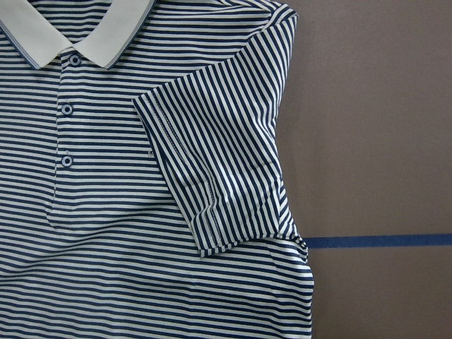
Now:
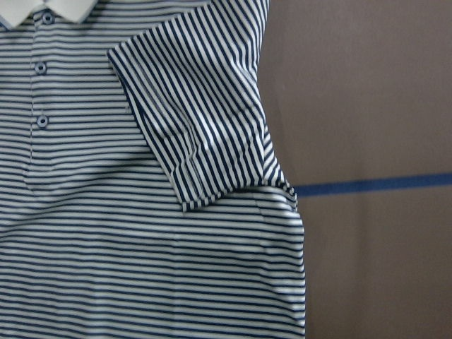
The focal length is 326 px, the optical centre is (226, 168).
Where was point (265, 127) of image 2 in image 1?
[282, 183]
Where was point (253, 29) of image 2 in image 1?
[274, 89]
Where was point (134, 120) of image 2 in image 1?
[157, 165]
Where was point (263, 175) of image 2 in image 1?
[278, 229]
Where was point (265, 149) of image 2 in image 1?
[281, 204]
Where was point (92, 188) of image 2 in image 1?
[114, 229]
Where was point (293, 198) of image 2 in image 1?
[304, 250]
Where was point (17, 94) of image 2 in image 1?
[42, 132]
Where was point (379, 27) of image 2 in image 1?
[390, 95]
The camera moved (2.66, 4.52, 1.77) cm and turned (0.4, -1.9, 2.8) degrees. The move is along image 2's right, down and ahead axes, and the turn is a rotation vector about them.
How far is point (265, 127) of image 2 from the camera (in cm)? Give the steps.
In image 1: (282, 183)
Lens distortion: small
Without the rotation = (282, 183) rotated by (-0.4, 1.9, -2.8) degrees = (294, 182)
Disparity in y = 182 − 127 = 55 px
Pixels from centre = 182 − 168 = 14 px
Depth = (focal length × move down − pixels from centre × move ahead) ÷ disparity = (326 × 4.52 − 14 × 1.77) ÷ 55 = (1473.52 − 24.78) ÷ 55 = 1448.74 ÷ 55 = 26.3 cm
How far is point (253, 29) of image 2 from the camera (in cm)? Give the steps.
In image 1: (274, 89)
Lens distortion: small
Without the rotation = (274, 89) rotated by (-0.4, 1.9, -2.8) degrees = (281, 88)
Disparity in y = 88 − 29 = 59 px
Pixels from centre = 88 − 168 = -80 px
Depth = (focal length × move down − pixels from centre × move ahead) ÷ disparity = (326 × 4.52 − (-80) × 1.77) ÷ 59 = (1473.52 − (-141.6)) ÷ 59 = 1615.12 ÷ 59 = 27.4 cm
